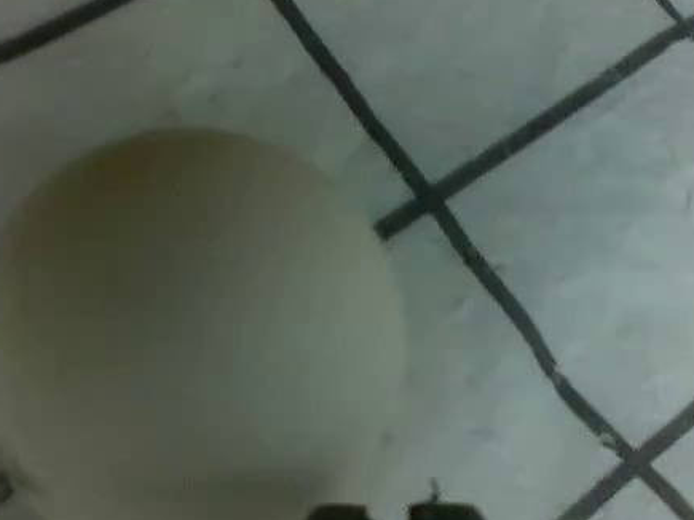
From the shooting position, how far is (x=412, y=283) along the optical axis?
0.575 feet

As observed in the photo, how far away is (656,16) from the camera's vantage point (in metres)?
0.21

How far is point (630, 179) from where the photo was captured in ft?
0.64

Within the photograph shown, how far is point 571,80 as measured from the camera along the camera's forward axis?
7.83 inches

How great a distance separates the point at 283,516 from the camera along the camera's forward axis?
0.16 metres

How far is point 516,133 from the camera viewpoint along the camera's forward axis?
19.1 centimetres

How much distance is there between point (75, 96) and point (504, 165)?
2.22 inches

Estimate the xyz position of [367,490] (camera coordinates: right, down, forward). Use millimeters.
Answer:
(2, 26, 163)

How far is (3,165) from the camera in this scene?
0.16 meters

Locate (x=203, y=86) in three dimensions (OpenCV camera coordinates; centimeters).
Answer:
(-1.8, -2.1, 17.6)

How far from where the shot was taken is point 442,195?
183 millimetres

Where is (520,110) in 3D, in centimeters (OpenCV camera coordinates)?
(2.3, -2.0, 19.4)

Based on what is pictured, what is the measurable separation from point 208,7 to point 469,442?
6.3 cm

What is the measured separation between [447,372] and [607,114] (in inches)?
1.92

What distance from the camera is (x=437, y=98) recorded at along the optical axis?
18.9 centimetres

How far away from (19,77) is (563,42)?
0.08 meters

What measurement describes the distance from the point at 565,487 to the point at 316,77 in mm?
60
